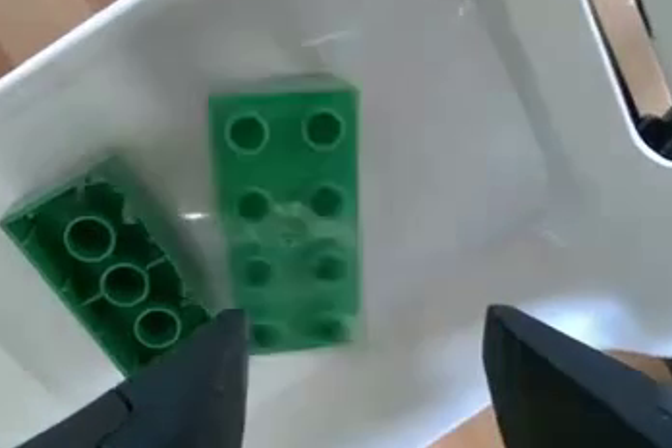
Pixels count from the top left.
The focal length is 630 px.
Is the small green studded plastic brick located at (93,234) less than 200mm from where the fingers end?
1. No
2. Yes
2
